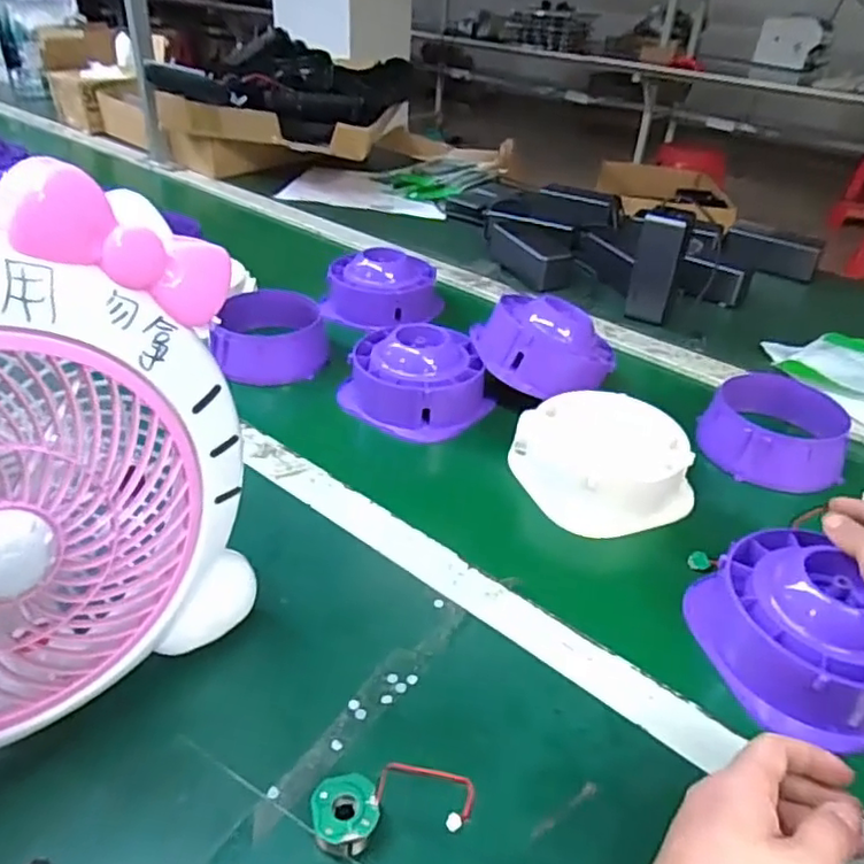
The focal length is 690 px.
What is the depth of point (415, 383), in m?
0.63
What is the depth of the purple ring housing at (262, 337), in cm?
73.7
